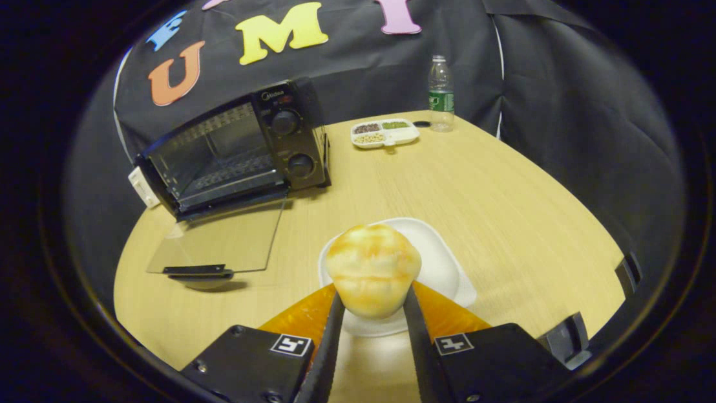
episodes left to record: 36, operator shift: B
Between the open door at [219, 244] and the bun at [373, 269], how far is it (cm)? Reply in plain English.

~28.0cm

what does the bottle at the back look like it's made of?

Clear plastic

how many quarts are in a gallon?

There are 4 quarts in a gallon.

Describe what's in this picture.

A gripper holds a bread-like item over a white plate on a light wood table, with an open black toaster oven, a divided tray and a bottle nearby.

The open door at [219, 244]: how much farther than the point at [488, 273] (cm)? Reply in plain English.

About 10.0cm further away.

Does the gap between the lens and the point at [436, 171] exceed 50cm? Return a boolean.

false

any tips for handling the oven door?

Move it gently, don't press down on it

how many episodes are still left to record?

There are 36 episodes left to record.

